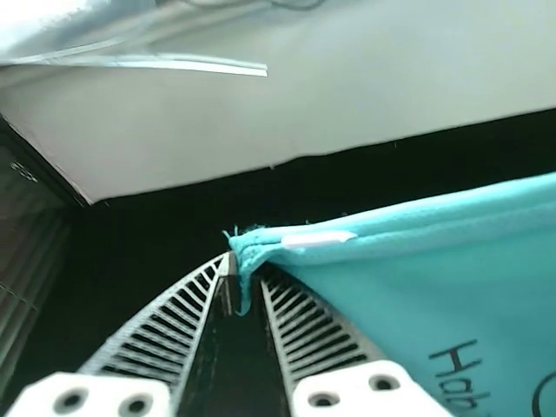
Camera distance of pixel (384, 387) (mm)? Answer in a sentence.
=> In camera coordinates, pixel (384, 387) has a depth of 78 mm.
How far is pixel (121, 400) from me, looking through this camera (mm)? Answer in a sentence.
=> Pixel (121, 400) lies at roughly 70 mm from the camera.
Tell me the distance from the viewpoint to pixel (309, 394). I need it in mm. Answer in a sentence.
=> Along the camera's viewing axis, pixel (309, 394) is 74 mm out.
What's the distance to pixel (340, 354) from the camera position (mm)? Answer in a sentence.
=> The photo places pixel (340, 354) at a depth of 90 mm.
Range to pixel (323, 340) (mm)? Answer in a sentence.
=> The estimated depth of pixel (323, 340) from the camera is 94 mm.
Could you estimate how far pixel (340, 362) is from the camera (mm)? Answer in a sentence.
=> Looking through the camera, pixel (340, 362) is about 89 mm away.
